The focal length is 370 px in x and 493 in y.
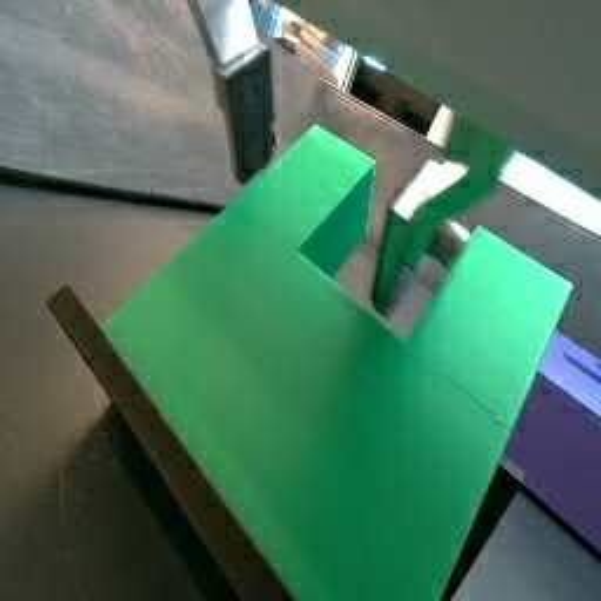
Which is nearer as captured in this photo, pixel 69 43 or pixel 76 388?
pixel 76 388

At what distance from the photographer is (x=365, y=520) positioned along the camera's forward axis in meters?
0.086

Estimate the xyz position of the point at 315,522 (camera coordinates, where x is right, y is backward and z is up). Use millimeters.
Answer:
(5, -86, -39)

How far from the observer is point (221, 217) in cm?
13.3

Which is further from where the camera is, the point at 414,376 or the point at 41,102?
the point at 41,102

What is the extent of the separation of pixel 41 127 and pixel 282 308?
0.207m

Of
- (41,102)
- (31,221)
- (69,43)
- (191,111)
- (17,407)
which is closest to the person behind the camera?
(17,407)

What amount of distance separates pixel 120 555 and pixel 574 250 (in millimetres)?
540

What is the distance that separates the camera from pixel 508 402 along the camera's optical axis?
0.322 ft

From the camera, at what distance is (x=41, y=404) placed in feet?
0.384

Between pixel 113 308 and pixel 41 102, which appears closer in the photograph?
pixel 113 308

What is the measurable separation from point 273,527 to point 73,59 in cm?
28.0

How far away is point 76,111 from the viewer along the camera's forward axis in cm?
24.7

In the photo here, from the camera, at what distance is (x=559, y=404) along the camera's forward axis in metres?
0.206

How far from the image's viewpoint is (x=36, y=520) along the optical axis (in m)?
0.093

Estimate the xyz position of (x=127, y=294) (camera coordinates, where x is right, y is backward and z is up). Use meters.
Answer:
(-0.084, -0.185, 0.002)

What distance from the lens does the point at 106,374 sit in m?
0.099

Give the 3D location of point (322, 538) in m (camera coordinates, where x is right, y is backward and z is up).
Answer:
(0.007, -0.085, -0.042)

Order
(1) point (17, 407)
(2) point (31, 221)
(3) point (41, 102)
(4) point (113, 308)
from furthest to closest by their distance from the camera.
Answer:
(3) point (41, 102), (2) point (31, 221), (4) point (113, 308), (1) point (17, 407)

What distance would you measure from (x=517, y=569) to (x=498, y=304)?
11.0 centimetres

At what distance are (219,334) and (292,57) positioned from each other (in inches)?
20.13

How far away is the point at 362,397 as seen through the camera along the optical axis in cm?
10.0

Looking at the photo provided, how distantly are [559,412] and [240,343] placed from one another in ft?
0.645
